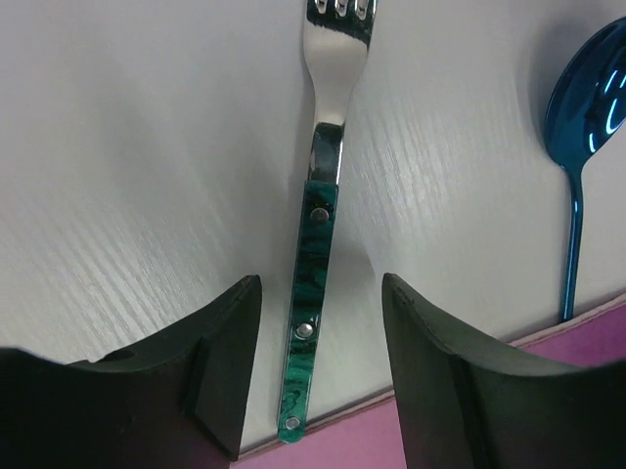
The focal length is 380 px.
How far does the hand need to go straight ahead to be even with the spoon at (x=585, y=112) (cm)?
4

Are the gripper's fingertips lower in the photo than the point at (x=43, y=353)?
no

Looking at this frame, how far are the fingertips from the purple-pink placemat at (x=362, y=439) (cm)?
8

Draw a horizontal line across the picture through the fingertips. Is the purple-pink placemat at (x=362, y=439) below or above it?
below

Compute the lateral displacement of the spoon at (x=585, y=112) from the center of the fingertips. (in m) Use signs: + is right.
0.09

